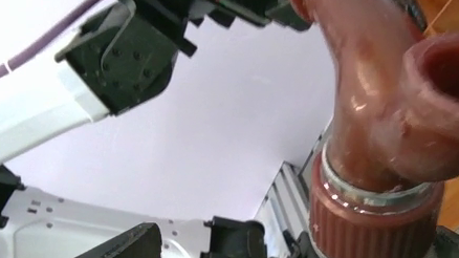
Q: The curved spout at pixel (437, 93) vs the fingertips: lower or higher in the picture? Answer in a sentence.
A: In the picture, the curved spout at pixel (437, 93) appears higher than the fingertips.
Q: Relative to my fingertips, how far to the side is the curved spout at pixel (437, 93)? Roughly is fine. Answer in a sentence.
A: The side offset from the fingertips to the curved spout at pixel (437, 93) works out to 26 mm right.
